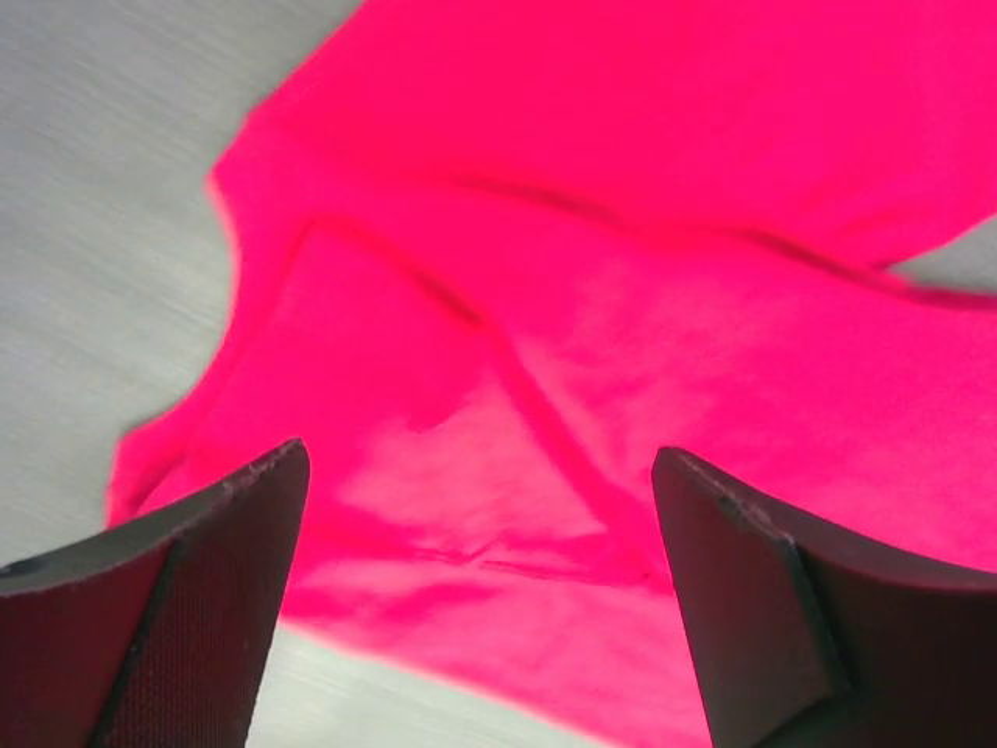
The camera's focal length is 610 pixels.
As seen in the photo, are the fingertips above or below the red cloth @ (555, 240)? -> Below.
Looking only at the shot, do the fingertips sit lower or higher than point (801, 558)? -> Higher.
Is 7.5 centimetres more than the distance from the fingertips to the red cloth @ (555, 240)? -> No.
